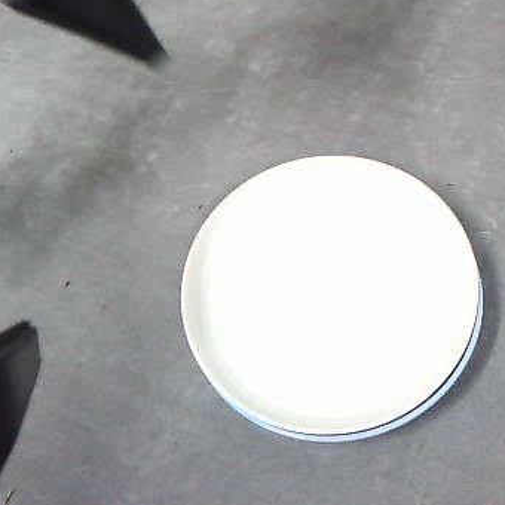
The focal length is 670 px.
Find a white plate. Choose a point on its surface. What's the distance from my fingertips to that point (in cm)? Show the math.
Where the fingertips would meet: at (289, 341), depth ≈ 12.3 cm
White plate: at (333, 302), depth ≈ 47.7 cm
Forward = object depth - fingertip depth = 47.7 - 12.3 = 35.4 cm
Right of the fingertips ≈ 3.4 cm
Down from the fingertips ≈ 5.7 cm
Straight-line distance = √(forward² + right² + down²) = √(35.4² + 3.4² + 5.7²) = 36.0 cm
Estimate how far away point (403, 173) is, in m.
0.49
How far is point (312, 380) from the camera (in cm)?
44.3
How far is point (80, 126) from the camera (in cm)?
64.2
